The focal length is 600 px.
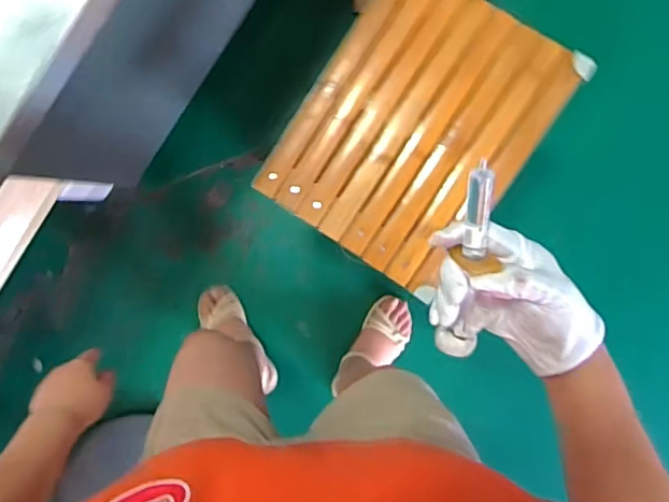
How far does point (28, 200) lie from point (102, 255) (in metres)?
0.390

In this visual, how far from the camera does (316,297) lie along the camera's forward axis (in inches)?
51.28

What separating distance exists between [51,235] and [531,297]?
1154 millimetres

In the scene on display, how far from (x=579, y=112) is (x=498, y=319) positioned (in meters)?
1.715

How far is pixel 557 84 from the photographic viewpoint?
76.3 centimetres

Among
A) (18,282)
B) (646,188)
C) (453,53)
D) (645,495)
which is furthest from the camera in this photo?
(646,188)

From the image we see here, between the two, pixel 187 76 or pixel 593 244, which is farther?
pixel 593 244

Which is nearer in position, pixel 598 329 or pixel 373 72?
pixel 598 329

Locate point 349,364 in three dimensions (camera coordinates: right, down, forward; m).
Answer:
(0.028, 0.233, 1.256)

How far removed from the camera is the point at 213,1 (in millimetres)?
1018

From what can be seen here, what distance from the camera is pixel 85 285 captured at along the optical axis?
1341 mm

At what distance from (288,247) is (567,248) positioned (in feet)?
3.636

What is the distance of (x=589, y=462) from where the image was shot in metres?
0.459

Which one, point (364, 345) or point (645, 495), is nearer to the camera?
point (645, 495)

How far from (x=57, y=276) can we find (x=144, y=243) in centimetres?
21.0

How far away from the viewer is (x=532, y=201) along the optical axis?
2036 mm

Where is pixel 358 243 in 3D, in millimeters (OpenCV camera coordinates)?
(31, -10, 795)

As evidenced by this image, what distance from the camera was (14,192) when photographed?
36.31 inches

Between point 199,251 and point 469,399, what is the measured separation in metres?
0.649

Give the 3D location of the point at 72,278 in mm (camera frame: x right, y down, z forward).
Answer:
(-594, 64, 1335)

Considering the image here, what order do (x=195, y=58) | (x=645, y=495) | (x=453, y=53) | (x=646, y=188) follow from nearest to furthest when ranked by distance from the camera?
(x=645, y=495), (x=453, y=53), (x=195, y=58), (x=646, y=188)

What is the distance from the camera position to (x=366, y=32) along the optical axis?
0.780 meters

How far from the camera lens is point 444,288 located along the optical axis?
45.8cm
